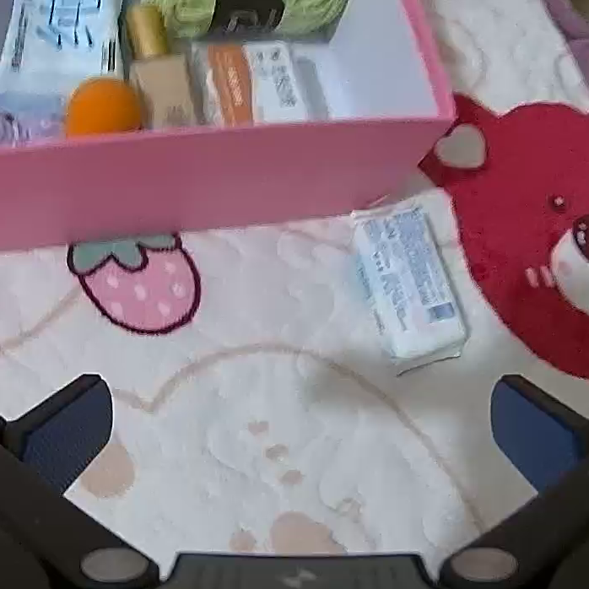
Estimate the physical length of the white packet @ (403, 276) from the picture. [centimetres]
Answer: Around 8.8 cm
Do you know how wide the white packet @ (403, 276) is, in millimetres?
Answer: Around 46 mm
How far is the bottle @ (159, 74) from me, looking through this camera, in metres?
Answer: Around 0.331 m
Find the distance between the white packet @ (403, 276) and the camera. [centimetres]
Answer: Around 33.0 cm
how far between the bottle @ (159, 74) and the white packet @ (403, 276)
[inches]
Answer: Around 6.7 in
